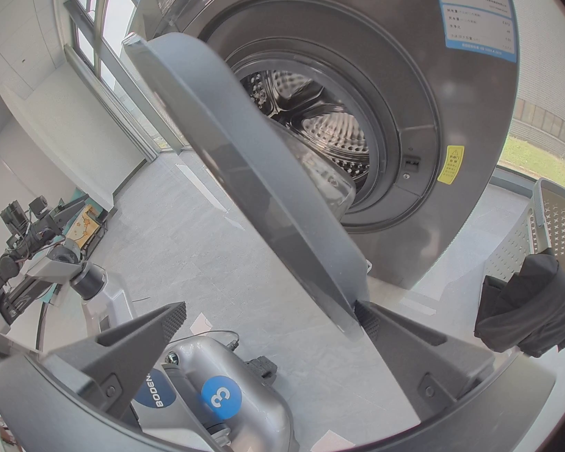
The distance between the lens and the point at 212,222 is 1032 mm.
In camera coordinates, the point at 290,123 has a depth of 580 mm.
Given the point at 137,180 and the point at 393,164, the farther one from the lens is the point at 137,180.
